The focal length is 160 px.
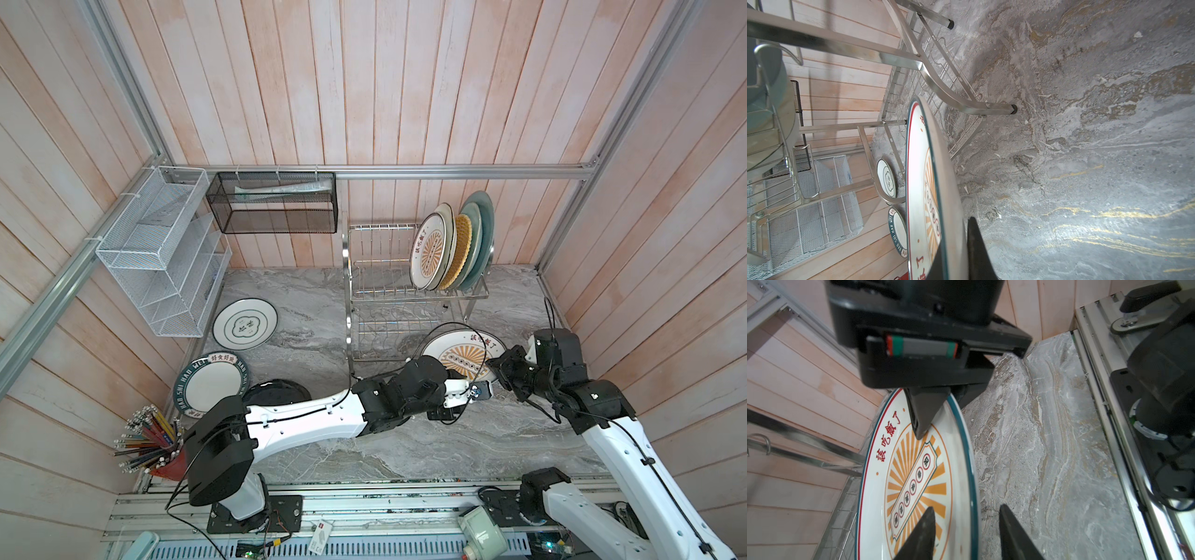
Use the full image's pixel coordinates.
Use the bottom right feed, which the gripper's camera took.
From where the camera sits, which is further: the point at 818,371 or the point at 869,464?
the point at 818,371

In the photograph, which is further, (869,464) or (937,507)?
(869,464)

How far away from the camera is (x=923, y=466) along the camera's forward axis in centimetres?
13.9

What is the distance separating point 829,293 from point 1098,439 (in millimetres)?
336

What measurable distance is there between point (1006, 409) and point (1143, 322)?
0.286 m

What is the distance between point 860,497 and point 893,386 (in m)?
0.188

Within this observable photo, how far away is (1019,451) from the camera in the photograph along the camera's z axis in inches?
11.96

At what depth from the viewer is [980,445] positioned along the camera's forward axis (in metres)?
0.351

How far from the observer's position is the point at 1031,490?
0.264m

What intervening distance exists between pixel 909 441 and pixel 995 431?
0.734 feet

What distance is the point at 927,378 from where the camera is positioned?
74 millimetres

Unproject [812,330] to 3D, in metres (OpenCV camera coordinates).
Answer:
(-0.507, -0.290, 0.515)

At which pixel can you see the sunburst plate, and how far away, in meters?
(914, 485), 0.146 meters

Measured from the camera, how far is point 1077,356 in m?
0.343

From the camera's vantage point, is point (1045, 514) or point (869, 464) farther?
point (1045, 514)

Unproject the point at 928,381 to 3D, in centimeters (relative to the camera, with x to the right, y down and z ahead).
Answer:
(-1.8, -1.9, 7.5)

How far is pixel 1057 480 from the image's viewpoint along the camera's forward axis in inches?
9.99

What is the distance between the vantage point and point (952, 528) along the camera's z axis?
98 mm
